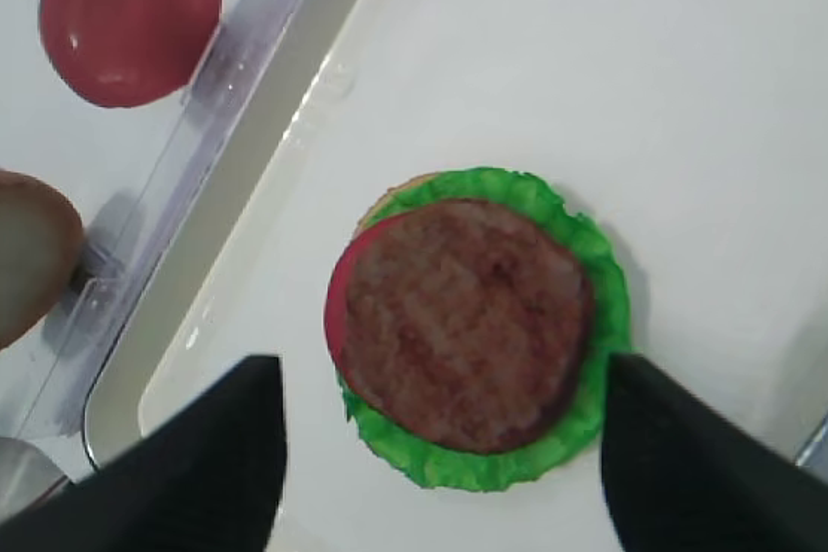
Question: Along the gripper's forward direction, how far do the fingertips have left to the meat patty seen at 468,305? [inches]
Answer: Still 4.7 in.

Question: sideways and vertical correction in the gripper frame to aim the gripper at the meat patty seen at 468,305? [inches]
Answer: Move 0.4 in to the right and 1.6 in down.

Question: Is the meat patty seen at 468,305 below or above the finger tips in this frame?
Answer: The meat patty seen at 468,305 appears above the finger tips in the frame.

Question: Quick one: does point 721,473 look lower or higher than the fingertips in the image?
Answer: Point 721,473 is lower in the image.

